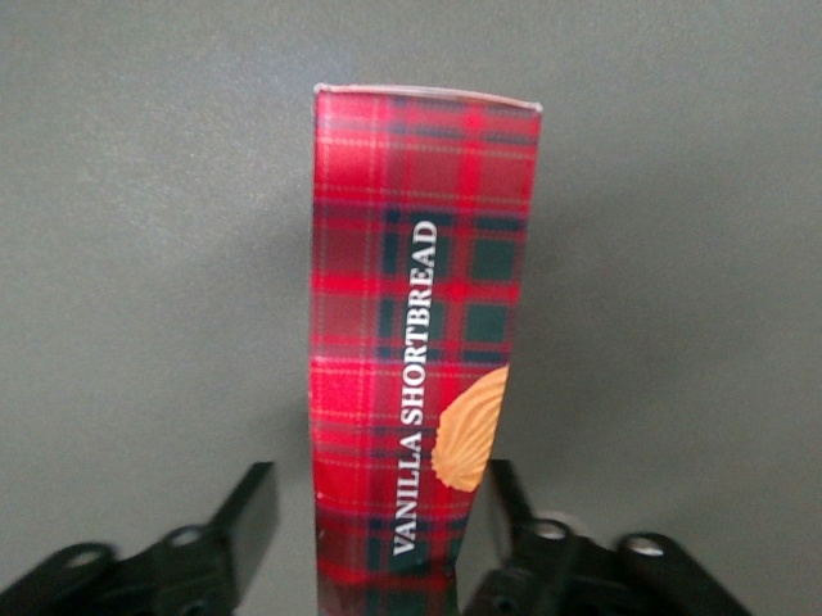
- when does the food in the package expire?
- can't tell from this photo
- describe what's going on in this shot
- A red tartan box of vanilla shortbread stands upright against a plain grey background. Two black gripper fingers come in from the bottom corners, one on either side of it.
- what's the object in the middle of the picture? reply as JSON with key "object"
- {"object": "vanilla shortbread box"}
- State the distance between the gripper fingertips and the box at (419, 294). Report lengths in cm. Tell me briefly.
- approx 8.8 centimetres
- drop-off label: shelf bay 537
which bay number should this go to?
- It should go to shelf bay 537.
